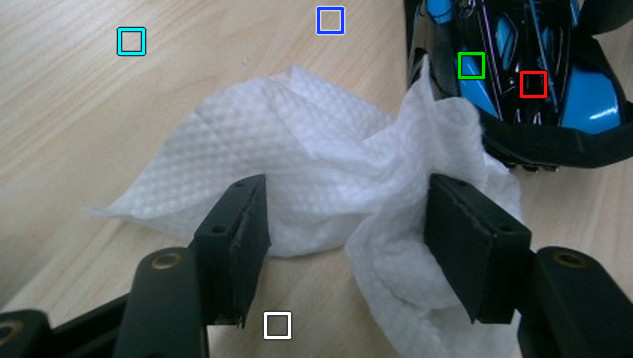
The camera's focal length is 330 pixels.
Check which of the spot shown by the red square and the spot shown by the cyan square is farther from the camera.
spot shown by the cyan square
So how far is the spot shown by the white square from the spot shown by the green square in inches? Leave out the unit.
4.2
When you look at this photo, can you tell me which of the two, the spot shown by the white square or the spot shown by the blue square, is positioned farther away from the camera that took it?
spot shown by the blue square
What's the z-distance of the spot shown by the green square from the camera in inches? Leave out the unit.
4.3
